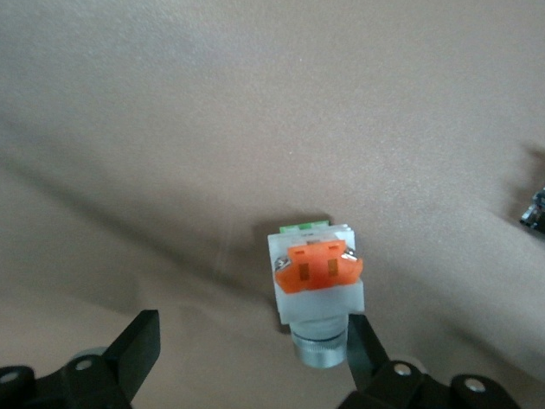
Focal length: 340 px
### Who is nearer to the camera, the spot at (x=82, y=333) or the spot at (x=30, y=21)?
The spot at (x=30, y=21)

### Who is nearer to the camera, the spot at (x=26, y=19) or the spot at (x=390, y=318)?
The spot at (x=26, y=19)

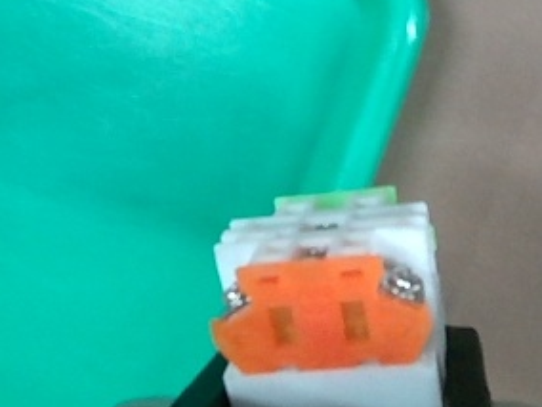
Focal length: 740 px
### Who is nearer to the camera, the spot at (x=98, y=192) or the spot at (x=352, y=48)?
The spot at (x=352, y=48)

